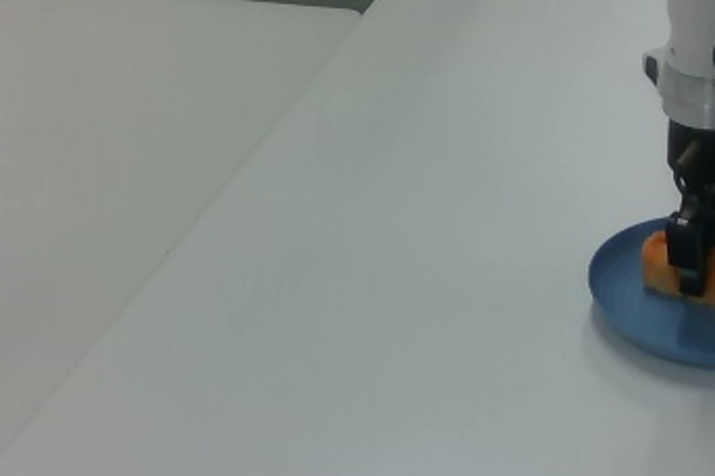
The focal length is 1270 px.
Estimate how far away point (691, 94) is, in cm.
104.2
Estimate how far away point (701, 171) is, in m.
1.084
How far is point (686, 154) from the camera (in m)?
1.084
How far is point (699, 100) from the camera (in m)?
1.041
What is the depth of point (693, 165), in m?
1.086
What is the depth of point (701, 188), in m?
1.093
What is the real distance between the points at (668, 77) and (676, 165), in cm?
8.2
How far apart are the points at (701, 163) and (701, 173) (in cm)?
1.0
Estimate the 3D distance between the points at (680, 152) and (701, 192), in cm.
3.9
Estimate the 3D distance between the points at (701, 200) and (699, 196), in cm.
0.5
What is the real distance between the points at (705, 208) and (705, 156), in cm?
5.0
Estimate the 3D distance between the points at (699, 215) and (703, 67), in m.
0.149
